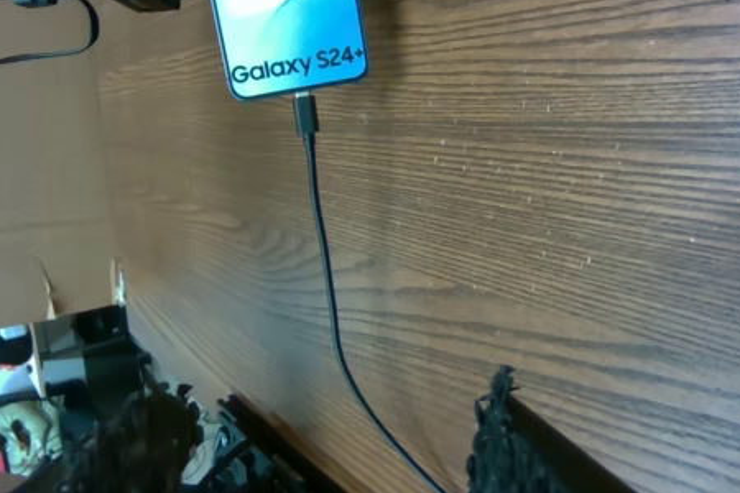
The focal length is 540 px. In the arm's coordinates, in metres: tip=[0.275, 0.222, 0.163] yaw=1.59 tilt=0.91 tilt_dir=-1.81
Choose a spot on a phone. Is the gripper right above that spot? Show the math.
Phone: pixel (285, 2)
Going straight down, the gripper lands at: (697, 249)
Gap right in the picture ≈ -0.179 m
Gap up in the picture ≈ 0.102 m
Picture right, in the arm's axes = (cos(yaw), sin(yaw)) = (cos(1.59), sin(1.59)) = (-0.019, 1.000)
Picture up, in the arm's axes = (-sin(yaw), cos(yaw)) = (-1.000, -0.019)
Move = gap right × picture right + gap up × picture up = -0.179 × (-0.019, 1.000) + 0.102 × (-1.000, -0.019) = (-0.099, -0.181) m
New position = tip + move = (0.275, 0.222) + (-0.099, -0.181) = (0.176, 0.041) m
Distance to move = √((-0.099)² + (-0.181)²) = 0.206 m
Lined up (within 0.02 m)? 0.206 ≥ 0.02, so no
